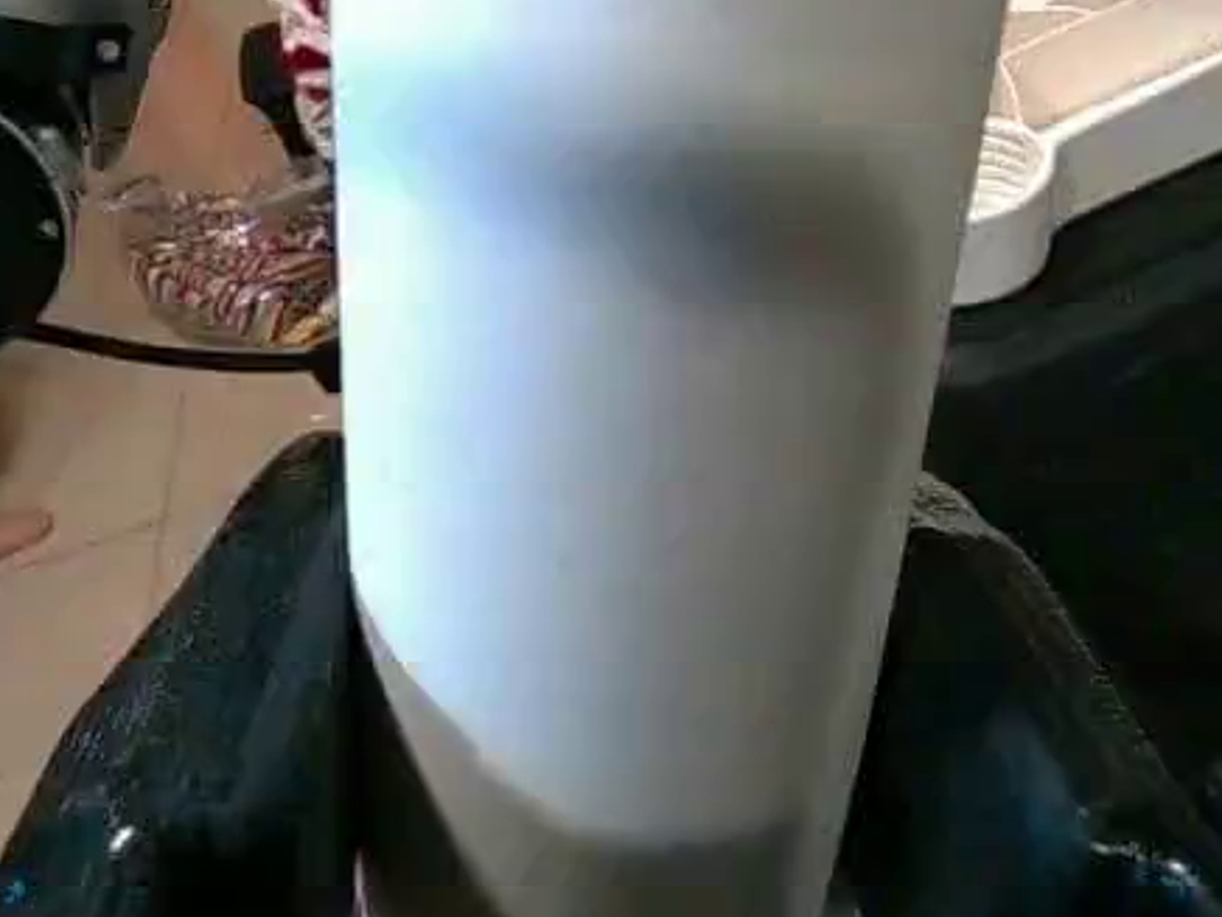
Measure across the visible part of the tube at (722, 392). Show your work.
Real size ~ 3.8 cm
Edge pixels: (346, 392), (929, 392)
Apparent size = 929 - 346 = 583 px
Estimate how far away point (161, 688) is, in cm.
6.8
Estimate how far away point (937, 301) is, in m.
0.069
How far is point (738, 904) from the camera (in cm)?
8.1
